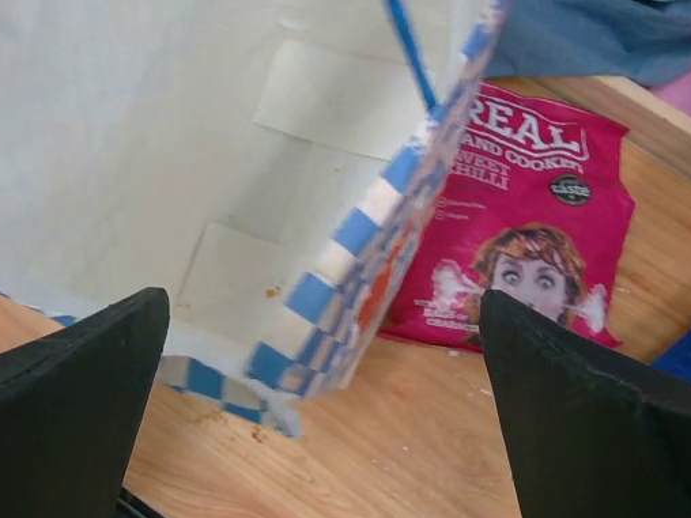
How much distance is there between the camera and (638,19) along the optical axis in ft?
1.45

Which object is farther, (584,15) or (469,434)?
(584,15)

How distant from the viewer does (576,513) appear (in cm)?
9.2

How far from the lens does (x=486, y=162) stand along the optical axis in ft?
1.39

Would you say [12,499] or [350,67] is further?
[350,67]

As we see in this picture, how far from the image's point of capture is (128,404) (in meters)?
0.12

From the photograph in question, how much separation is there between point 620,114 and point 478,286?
0.709 feet

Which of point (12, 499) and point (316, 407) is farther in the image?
point (316, 407)

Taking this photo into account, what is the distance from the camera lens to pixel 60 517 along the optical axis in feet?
0.32

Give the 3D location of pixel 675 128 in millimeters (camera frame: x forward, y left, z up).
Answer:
(437, -277, 110)

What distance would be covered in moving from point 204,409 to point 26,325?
6.14 inches

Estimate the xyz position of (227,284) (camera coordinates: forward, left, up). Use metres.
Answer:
(0.433, 0.096, -0.021)

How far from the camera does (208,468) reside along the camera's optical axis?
403 millimetres

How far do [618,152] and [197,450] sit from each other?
0.44m

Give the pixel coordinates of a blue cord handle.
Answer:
(403, 23)

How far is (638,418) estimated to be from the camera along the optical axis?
0.237ft

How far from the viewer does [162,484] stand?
39.8 cm

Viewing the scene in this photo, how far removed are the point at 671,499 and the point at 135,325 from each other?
0.11 metres
